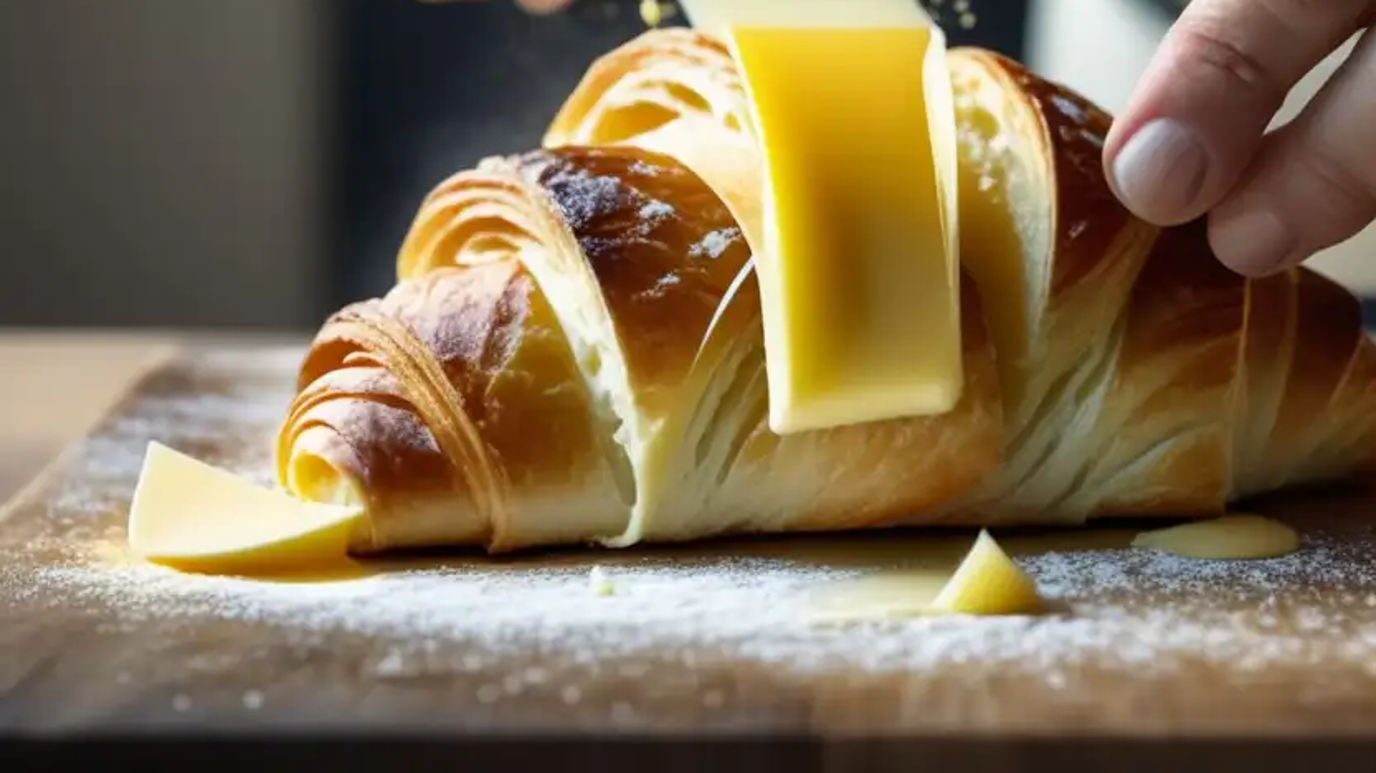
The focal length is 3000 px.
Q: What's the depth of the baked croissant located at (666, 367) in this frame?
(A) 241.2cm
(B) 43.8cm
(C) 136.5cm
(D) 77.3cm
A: B
